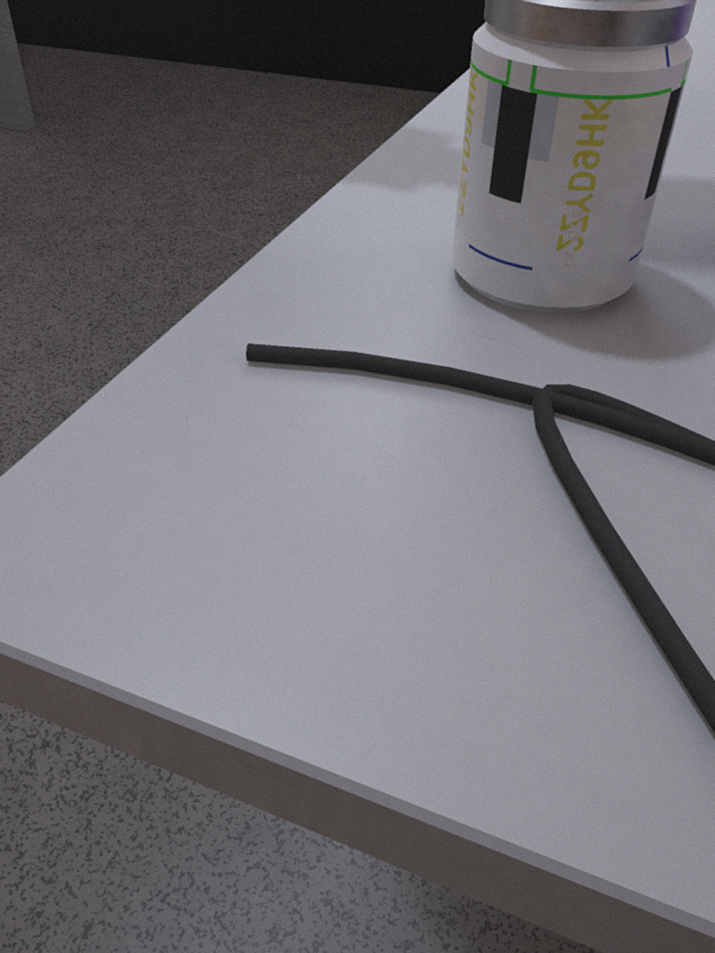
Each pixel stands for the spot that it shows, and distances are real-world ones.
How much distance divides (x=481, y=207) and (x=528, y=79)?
0.172 ft

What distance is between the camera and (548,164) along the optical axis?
12.05 inches

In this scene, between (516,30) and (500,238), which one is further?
(500,238)

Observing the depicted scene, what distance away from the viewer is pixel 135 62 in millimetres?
3321

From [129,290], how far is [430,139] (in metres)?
1.510

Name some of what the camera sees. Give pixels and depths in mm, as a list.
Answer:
- jar [566, 146]: 301 mm

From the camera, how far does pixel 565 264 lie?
0.330 m

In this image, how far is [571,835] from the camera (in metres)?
0.179

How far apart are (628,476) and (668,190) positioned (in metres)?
0.256

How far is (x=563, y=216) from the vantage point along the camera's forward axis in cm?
31.7

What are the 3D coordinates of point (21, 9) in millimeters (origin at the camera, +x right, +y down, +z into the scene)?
(-1381, -1921, 3417)

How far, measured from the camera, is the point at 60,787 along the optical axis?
3.209 ft

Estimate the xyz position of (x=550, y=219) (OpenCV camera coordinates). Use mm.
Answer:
(74, -99, 319)

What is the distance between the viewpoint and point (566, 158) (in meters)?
0.303

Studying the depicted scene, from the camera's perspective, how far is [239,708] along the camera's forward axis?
20.2 centimetres

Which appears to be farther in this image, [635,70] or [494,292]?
[494,292]

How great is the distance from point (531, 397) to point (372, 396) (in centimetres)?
5.7

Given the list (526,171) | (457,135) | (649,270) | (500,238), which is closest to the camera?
(526,171)
